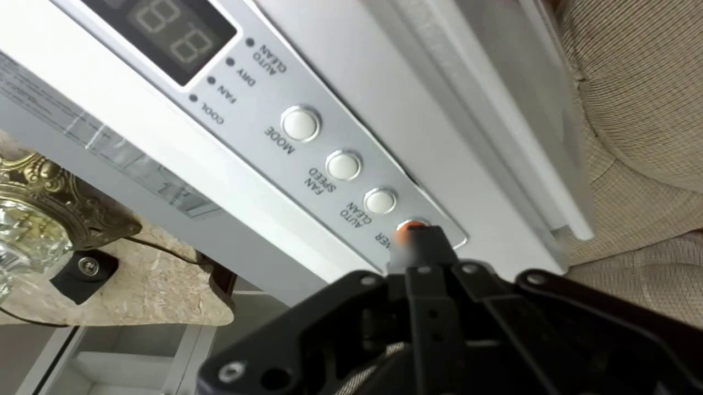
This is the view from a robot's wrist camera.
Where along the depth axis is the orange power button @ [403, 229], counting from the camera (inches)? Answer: Estimated at 6.7 inches.
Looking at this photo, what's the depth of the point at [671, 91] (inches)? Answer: Around 20.0 inches.
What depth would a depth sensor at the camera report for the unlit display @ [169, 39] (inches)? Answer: 5.2 inches from the camera.
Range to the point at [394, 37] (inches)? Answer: 5.6 inches or so.
